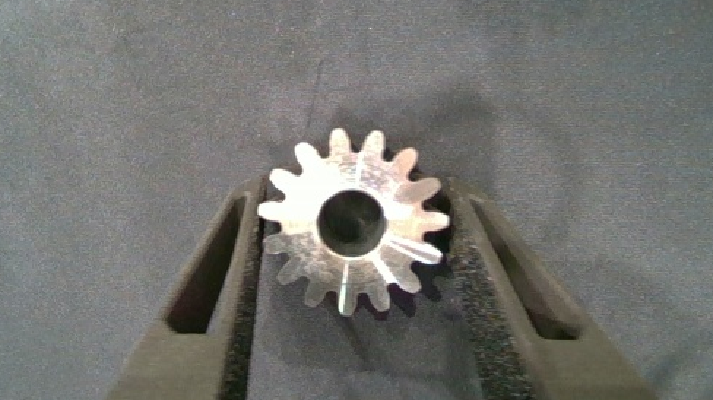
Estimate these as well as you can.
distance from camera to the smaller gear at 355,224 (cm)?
12.2 cm
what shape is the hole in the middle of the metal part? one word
round
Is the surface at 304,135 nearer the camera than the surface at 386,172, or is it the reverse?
The surface at 386,172
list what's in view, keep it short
metal gear, two gripper fingers, dark grey surface
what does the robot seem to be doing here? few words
gripping or picking up a gear
